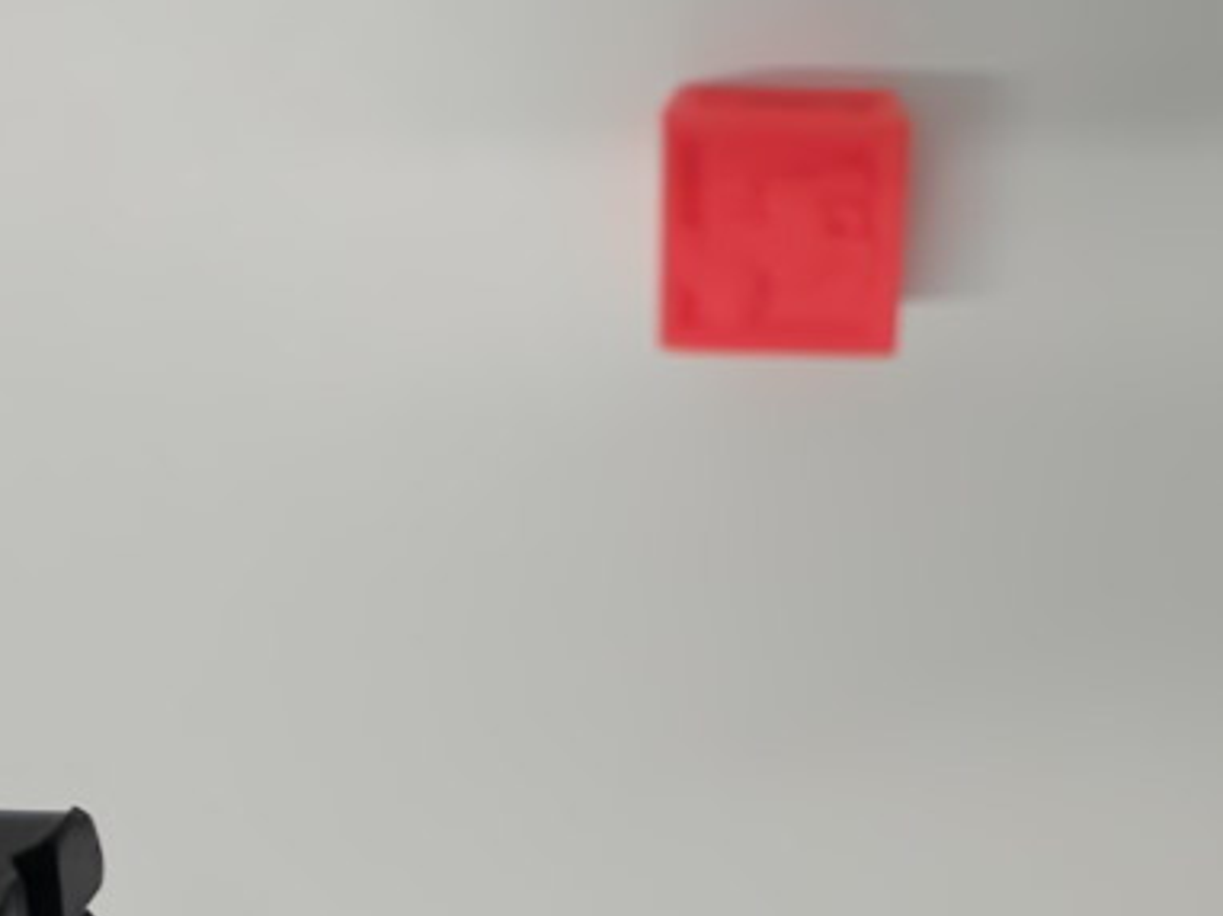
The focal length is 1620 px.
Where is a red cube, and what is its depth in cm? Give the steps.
Position in the image: (779, 174)
Opposite edges: (667, 216), (901, 223)
Size in pixels = sqrt((901 - 667)^2 + (223 - 216)^2) = 234 px
Actual size: about 5.1 cm
Distance from the camera = focal length * actual size / size in pixels = 1620 * 5.1 / 234 = 35.3 cm
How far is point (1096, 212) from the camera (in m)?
0.406
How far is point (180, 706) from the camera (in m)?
0.448
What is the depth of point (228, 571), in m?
0.436
